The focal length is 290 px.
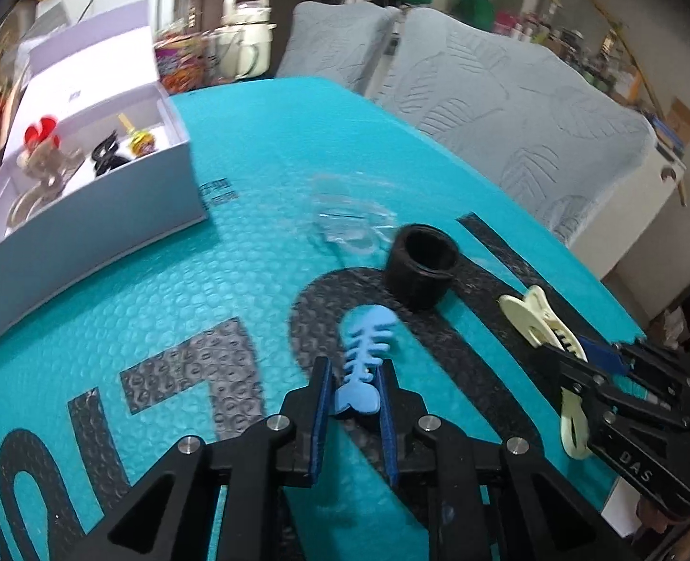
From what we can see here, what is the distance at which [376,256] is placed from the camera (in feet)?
0.585

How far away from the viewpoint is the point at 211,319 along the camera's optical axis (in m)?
0.135

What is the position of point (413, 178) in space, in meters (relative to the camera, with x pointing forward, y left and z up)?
(0.244, -0.060, 0.091)

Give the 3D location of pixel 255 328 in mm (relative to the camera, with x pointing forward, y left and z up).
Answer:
(136, 43, -23)

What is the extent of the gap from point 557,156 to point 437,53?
255 millimetres

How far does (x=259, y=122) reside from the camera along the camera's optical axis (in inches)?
10.87

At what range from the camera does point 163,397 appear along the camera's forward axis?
0.347ft

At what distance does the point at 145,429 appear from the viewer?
0.094 meters

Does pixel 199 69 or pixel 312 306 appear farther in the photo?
pixel 199 69

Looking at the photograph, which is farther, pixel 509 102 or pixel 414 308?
pixel 509 102

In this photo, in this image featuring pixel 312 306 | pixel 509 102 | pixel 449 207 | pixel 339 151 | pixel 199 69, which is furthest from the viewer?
pixel 199 69

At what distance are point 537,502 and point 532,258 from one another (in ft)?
0.676

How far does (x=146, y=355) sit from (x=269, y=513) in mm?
107

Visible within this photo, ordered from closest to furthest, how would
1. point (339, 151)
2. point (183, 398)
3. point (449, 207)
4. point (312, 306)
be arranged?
point (183, 398), point (312, 306), point (449, 207), point (339, 151)

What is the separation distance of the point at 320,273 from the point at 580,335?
0.174 m

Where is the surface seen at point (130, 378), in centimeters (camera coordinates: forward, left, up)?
(10.6, 10.2, -4.5)

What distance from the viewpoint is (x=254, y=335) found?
0.438ft

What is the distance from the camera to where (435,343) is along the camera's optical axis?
0.146m

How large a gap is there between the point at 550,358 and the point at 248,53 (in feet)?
1.796

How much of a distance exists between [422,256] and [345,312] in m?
0.059

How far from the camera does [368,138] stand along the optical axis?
28.1 centimetres

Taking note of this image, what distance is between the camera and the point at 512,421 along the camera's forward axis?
12.2 centimetres

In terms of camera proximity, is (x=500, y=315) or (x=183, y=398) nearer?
(x=183, y=398)
